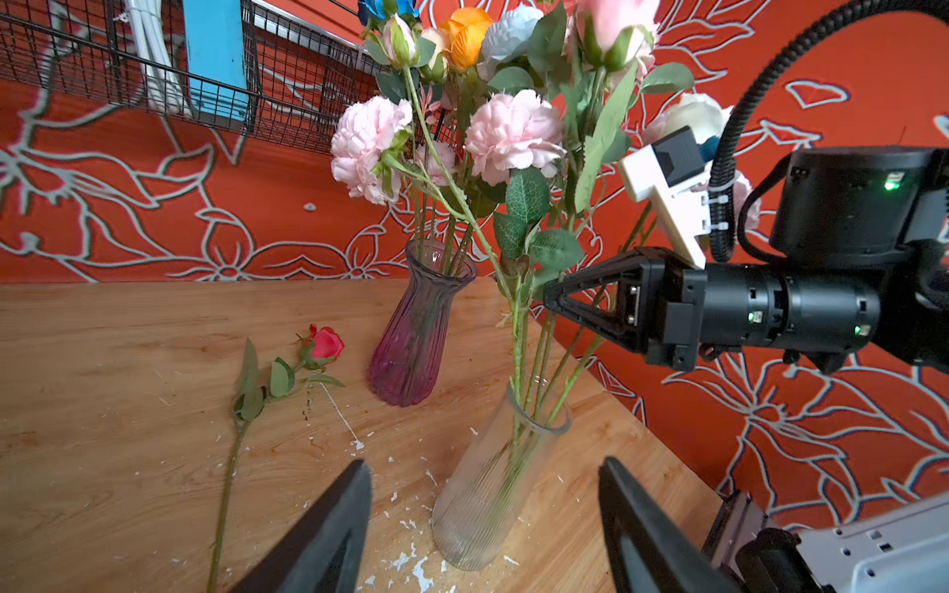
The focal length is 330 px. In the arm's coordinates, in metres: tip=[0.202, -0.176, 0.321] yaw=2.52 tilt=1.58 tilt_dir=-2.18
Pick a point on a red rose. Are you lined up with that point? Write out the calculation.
Red rose: pixel (281, 377)
Where the gripper would land if lowered straight down: below the image
Gap right in the image: about -0.162 m
Gap up in the image: about 0.271 m
Image right, in the arm's axes = (cos(yaw), sin(yaw)) = (cos(2.52), sin(2.52)) = (-0.813, 0.582)
Image up, in the arm's axes = (-sin(yaw), cos(yaw)) = (-0.582, -0.813)
Move = gap right * image right + gap up * image up = -0.162 * (-0.813, 0.582) + 0.271 * (-0.582, -0.813) = (-0.026, -0.315) m
Goal = tip + move = (0.202, -0.176) + (-0.026, -0.315) = (0.176, -0.491) m
Distance to move = sqrt((-0.026)^2 + (-0.315)^2) = 0.316 m
Lined up (within 0.02 m)? 0.316 >= 0.02, so no
